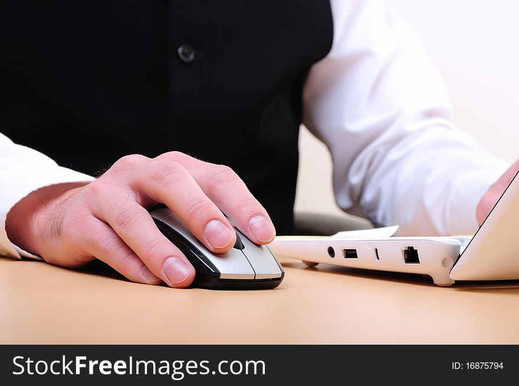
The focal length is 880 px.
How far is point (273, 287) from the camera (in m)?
0.528
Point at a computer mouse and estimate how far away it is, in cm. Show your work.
Location: (222, 265)
Opposite edges: (150, 213), (278, 284)
Size in pixels = √((278 - 150)² + (284 - 213)²) = 146 px
True size ≈ 8.6 cm
Distance = focal length · true size / size in pixels = 880 · 8.6 / 146 = 51.8 cm
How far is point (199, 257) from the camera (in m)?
0.511
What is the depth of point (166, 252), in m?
0.512
